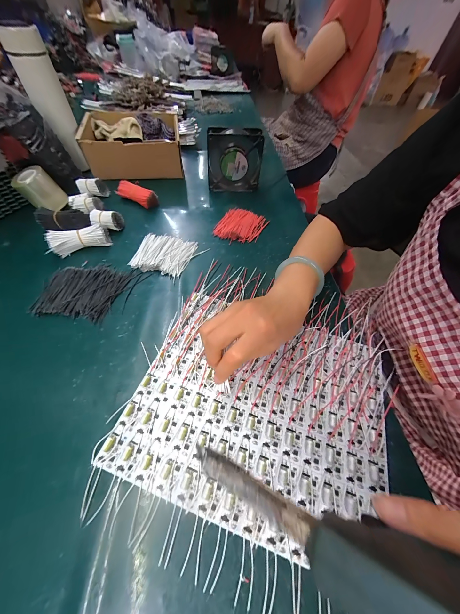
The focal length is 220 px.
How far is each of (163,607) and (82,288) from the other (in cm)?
35.6

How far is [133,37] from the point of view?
0.979m

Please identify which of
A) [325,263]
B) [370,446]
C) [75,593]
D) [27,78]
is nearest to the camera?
[75,593]

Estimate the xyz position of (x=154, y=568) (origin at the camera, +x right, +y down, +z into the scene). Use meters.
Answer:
(-0.063, 0.218, 0.183)

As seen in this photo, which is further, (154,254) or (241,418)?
(154,254)

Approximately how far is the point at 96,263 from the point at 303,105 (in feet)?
3.622

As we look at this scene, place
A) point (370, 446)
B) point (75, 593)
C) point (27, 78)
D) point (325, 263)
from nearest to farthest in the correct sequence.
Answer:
point (75, 593)
point (370, 446)
point (325, 263)
point (27, 78)

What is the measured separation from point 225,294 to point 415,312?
24.1cm

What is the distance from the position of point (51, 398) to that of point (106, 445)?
0.311 feet

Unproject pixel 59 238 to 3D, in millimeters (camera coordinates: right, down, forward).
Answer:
(-288, -117, 371)

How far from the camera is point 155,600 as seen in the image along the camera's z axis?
17.4 cm

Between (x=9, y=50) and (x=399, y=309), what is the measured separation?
0.706 metres

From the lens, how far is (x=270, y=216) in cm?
48.9

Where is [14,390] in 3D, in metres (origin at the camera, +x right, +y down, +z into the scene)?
(-0.255, 0.098, 0.259)

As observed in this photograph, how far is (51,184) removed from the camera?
420 mm

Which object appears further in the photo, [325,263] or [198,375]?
[325,263]

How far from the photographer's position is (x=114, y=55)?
1.044m

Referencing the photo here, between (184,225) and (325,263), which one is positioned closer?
(325,263)

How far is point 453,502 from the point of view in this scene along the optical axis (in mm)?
302

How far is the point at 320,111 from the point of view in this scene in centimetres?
89.8

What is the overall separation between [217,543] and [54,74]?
29.73 inches

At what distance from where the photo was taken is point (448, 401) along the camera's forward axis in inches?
8.09

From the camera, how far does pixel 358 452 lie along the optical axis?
24.4cm
